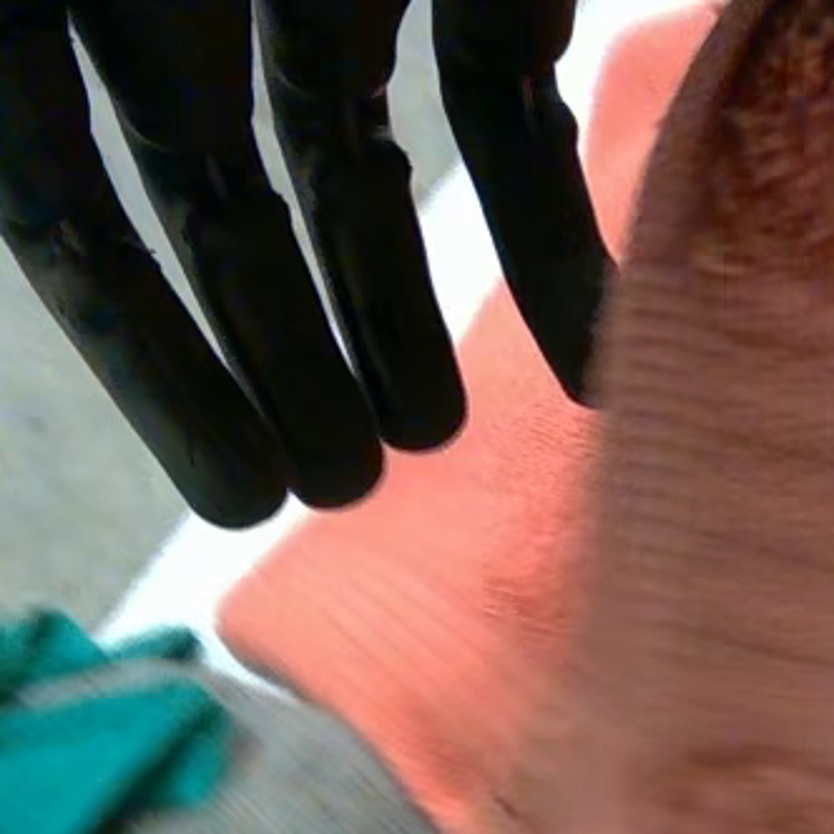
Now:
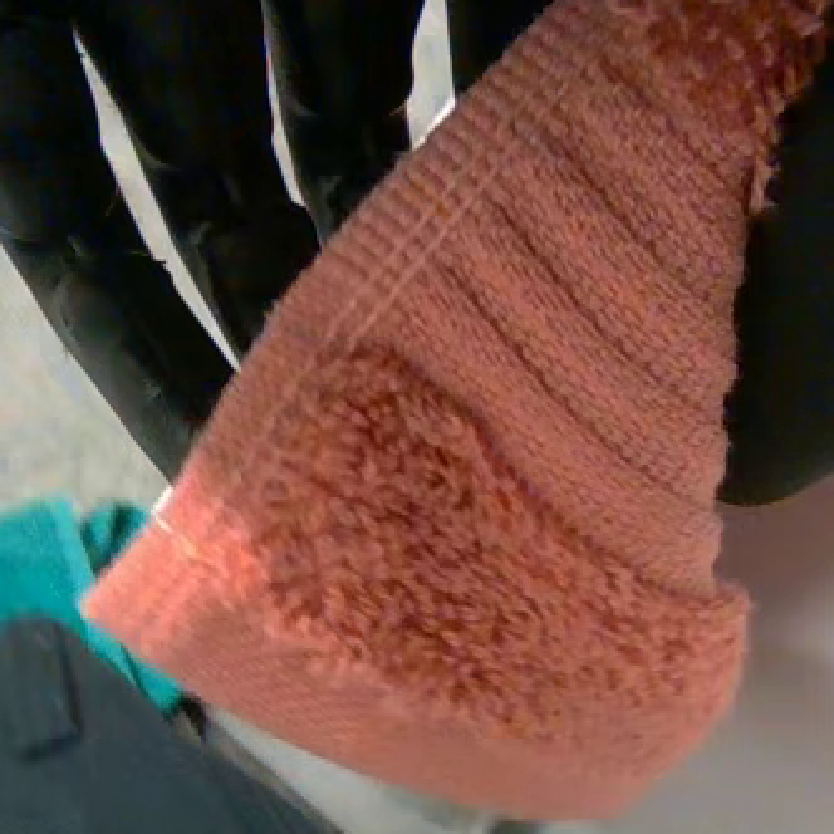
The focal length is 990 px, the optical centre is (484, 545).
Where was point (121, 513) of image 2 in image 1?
[47, 623]
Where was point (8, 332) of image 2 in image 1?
out of view
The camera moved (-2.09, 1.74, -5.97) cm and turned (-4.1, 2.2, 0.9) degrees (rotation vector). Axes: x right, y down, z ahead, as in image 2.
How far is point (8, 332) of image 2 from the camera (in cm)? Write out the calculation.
Match in image 1: out of view, so can't triangulate
Depth by eye ~ 57.5 cm
